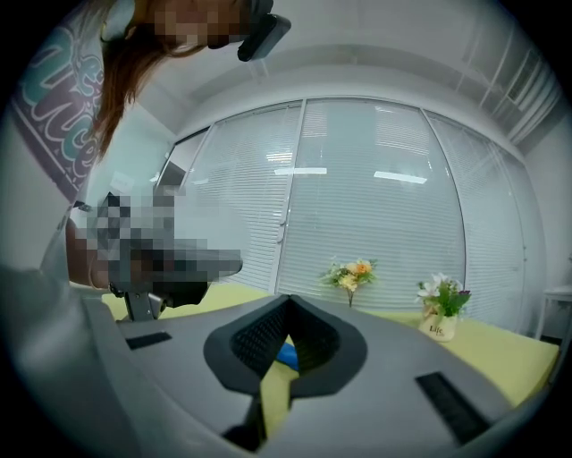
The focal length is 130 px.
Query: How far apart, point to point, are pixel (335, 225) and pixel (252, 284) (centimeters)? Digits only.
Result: 53.3
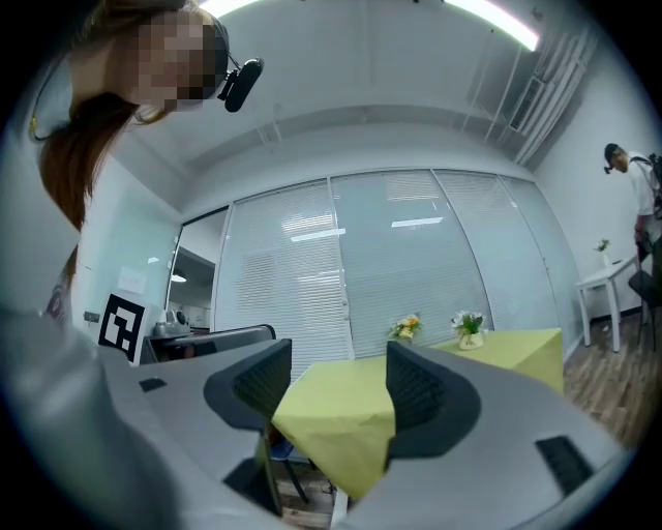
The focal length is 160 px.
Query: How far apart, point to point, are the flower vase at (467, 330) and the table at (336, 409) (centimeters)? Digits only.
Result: 68.8
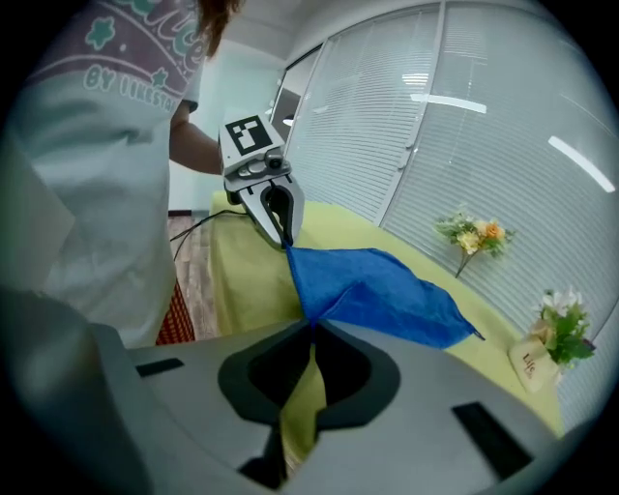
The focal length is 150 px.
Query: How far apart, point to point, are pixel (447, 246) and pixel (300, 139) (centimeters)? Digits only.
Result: 123.8
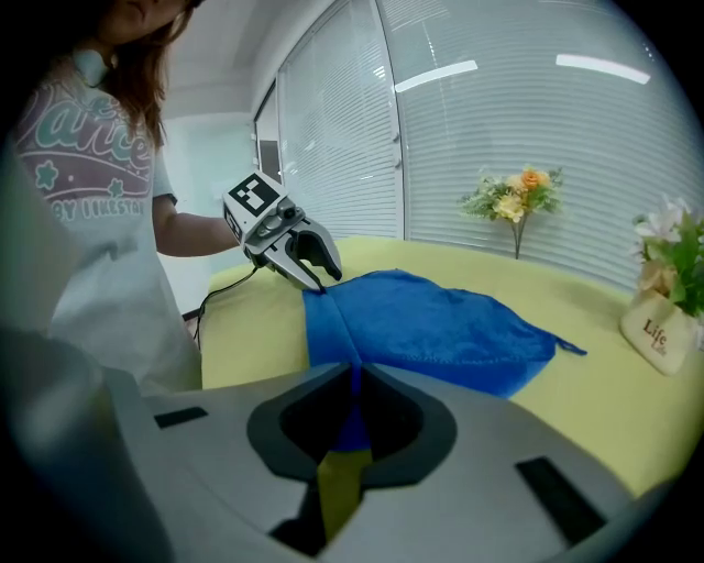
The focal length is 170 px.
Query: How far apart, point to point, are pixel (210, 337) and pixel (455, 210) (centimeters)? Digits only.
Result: 63.2
